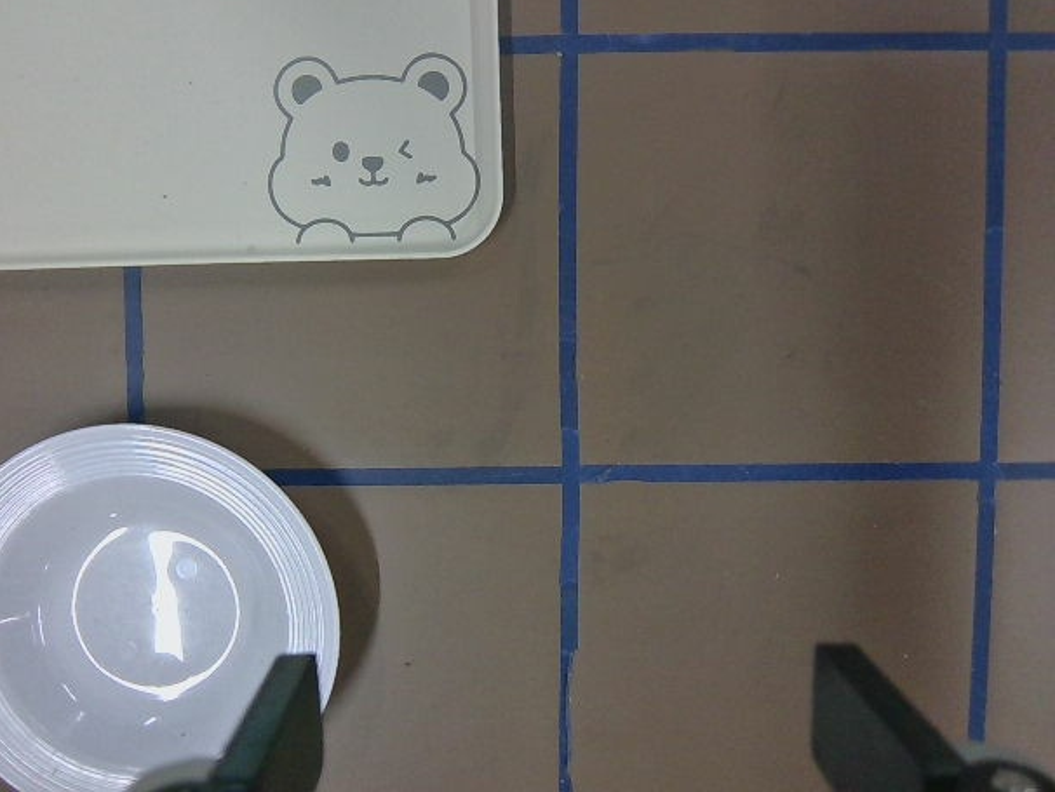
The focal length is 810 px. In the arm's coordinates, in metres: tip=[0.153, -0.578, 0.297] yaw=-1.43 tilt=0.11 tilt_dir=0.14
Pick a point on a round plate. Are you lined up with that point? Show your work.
Round plate: pixel (133, 575)
Going straight down, the gripper lands at: (525, 476)
Error right in the picture ~ -0.223 m
Error up in the picture ~ -0.050 m
Picture right, in the arm's axes = (cos(yaw), sin(yaw)) = (cos(-1.43), sin(-1.43)) = (0.140, -0.990)
Picture up, in the arm's axes = (-sin(yaw), cos(yaw)) = (0.990, 0.140)
Move = error right * picture right + error up * picture up = -0.223 * (0.140, -0.990) + (-0.050) * (0.990, 0.140) = (-0.081, 0.214) m
New position = tip + move = (0.153, -0.578) + (-0.081, 0.214) = (0.072, -0.364) m
Distance to move = sqrt((-0.081)**2 + 0.214**2) = 0.229 m
Lined up (within 0.02 m)? 0.229 >= 0.02, so no
